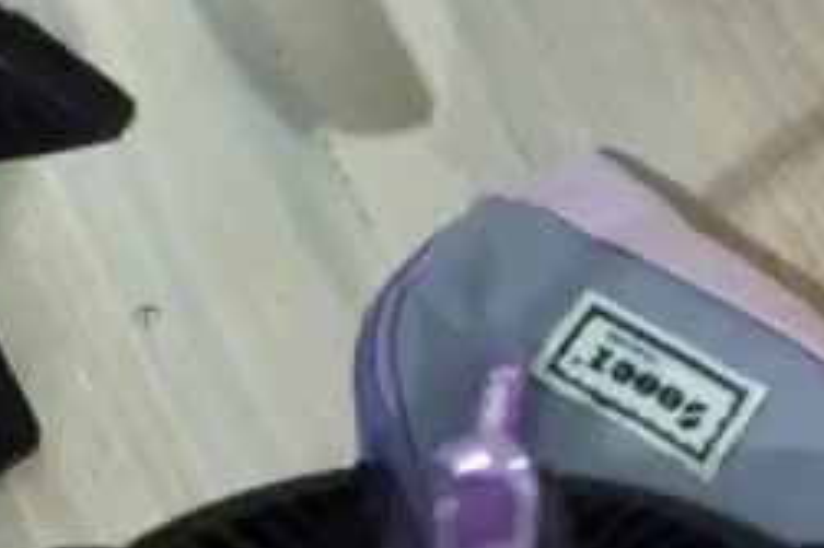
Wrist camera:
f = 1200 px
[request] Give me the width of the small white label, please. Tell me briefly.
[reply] About 1.9 cm.
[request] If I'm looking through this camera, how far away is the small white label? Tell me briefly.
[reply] 22.3 cm or so.
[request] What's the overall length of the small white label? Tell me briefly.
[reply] 3.9 cm.
